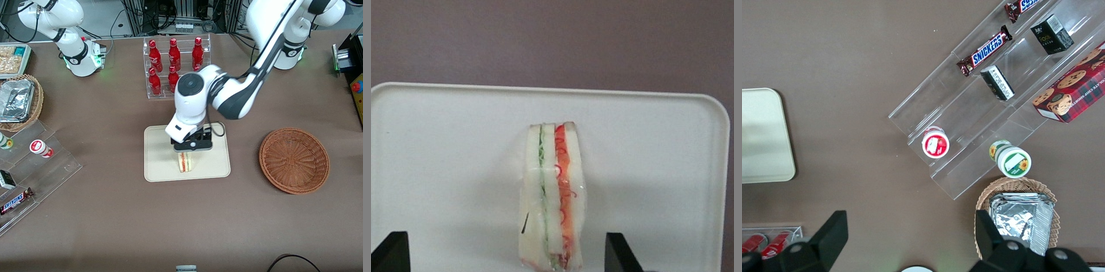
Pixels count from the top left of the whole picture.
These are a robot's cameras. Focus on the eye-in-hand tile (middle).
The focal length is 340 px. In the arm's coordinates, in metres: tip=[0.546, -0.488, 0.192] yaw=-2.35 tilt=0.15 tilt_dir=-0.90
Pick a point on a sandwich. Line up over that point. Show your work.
Sandwich: pixel (553, 200)
Where the gripper would land: (518, 177)
Offset right in the picture ≈ 0.032 m
Offset up in the picture ≈ -0.012 m
Picture right, in the arm's axes = (cos(yaw), sin(yaw)) = (cos(-2.35), sin(-2.35)) = (-0.703, -0.711)
Picture up, in the arm's axes = (-sin(yaw), cos(yaw)) = (0.711, -0.703)
Move = offset right × picture right + offset up × picture up = 0.032 × (-0.703, -0.711) + (-0.012) × (0.711, -0.703) = (-0.031, -0.014) m
Target = tip + move = (0.546, -0.488) + (-0.031, -0.014) = (0.515, -0.502) m
Distance to move = √((-0.031)² + (-0.014)²) = 0.034 m
Lined up before the move (within 0.02 m)? 0.034 ≥ 0.02, so no
